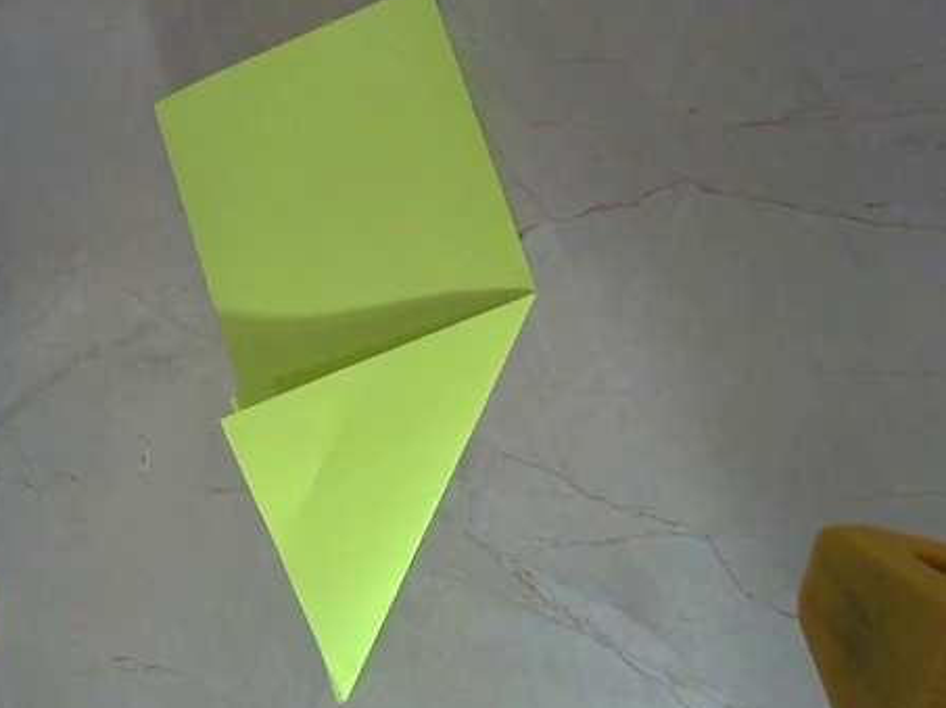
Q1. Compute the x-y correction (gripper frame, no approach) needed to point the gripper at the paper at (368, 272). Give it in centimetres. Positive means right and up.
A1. (-0.5, -3.3)

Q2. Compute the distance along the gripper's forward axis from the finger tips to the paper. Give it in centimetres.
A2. 14.5

